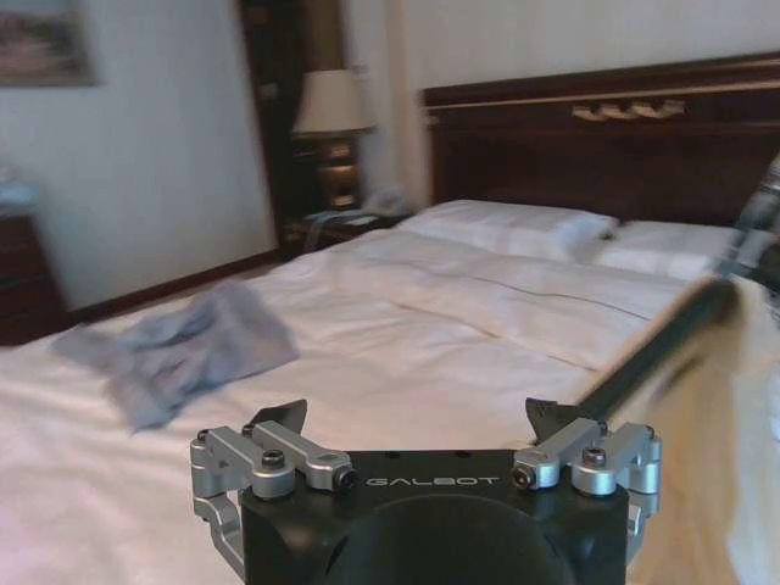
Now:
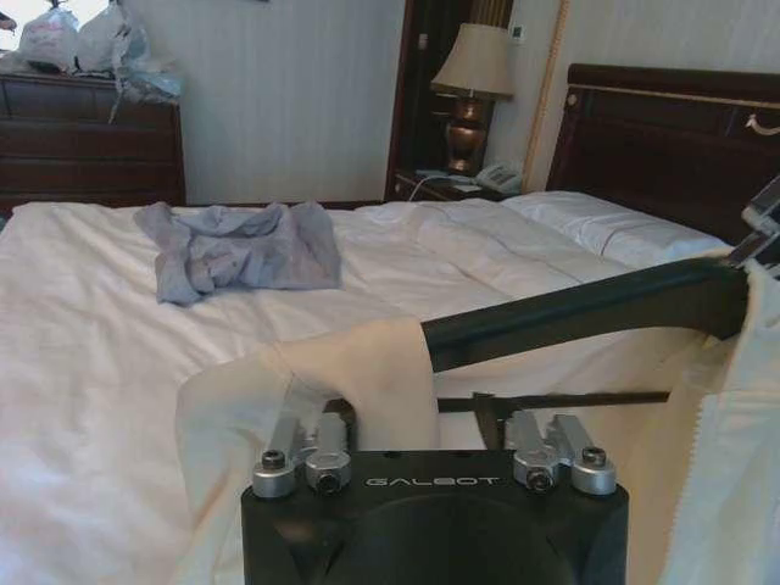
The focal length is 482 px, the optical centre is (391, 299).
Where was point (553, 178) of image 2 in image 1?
[436, 192]
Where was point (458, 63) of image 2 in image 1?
[313, 109]
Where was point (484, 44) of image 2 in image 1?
[334, 87]
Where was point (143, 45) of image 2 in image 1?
out of view
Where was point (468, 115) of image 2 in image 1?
[339, 153]
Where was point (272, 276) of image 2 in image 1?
[234, 367]
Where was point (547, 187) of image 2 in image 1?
[432, 201]
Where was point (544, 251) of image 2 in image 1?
[460, 264]
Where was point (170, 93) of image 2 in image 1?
[19, 203]
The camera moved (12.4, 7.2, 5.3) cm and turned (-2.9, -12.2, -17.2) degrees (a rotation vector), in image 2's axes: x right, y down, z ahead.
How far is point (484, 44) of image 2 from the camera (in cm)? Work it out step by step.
Match in image 1: (334, 87)
Lens distortion: small
Without the rotation = (334, 87) rotated by (2.9, 12.2, 17.2) degrees = (507, 63)
Shift in x = 507 - 484 = 23 px
Pixels from centre = 507 - 391 = 116 px
Depth = (focal length * move right - pixels from centre * move ahead) / shift = (482 * 12.4 - 116 * 5.3) / 23 = (5976.8 - 614.8) / 23 = 5362 / 23 = 233.1 cm
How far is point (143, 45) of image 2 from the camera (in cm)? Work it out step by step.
Match in image 1: out of view, so can't triangulate
Depth by eye: about 249.6 cm
